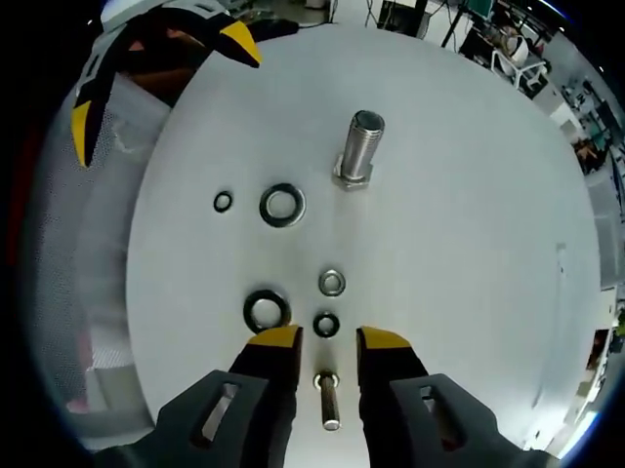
Ranking the spot at (x=314, y=203) and the spot at (x=347, y=76) by depth, the farther comes out as the spot at (x=347, y=76).
From the lens, the spot at (x=365, y=304) is about 14 cm away.
The z-distance from the camera to the spot at (x=401, y=288) is 14 cm.
Straight-line distance, the spot at (x=366, y=171) to the spot at (x=250, y=122): 12 cm.
